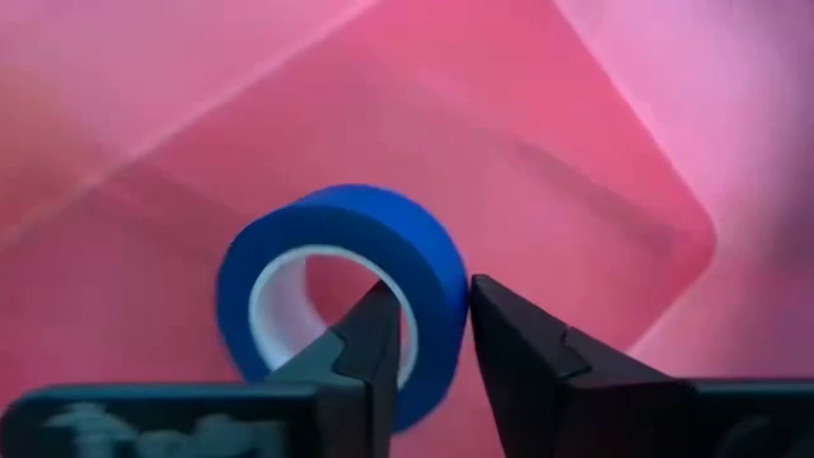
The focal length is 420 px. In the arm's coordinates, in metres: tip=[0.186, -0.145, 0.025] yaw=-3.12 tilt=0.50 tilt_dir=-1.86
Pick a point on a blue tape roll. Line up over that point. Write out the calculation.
Blue tape roll: at (338, 299)
Where the gripper would land: (445, 297)
Error right in the image ~ -0.027 m
Error up in the image ~ -0.003 m
Image right, in the arm's axes = (cos(yaw), sin(yaw)) = (cos(-3.12), sin(-3.12)) = (-1.000, -0.022)
Image up, in the arm's axes = (-sin(yaw), cos(yaw)) = (0.022, -1.000)
Move = error right * image right + error up * image up = -0.027 * (-1.000, -0.022) + (-0.003) * (0.022, -1.000) = (0.027, 0.004) m
New position = tip + move = (0.186, -0.145) + (0.027, 0.004) = (0.213, -0.141) m
Distance to move = sqrt(0.027**2 + 0.004**2) = 0.027 m
Already lined up (within 0.02 m)? 0.027 >= 0.02, so no
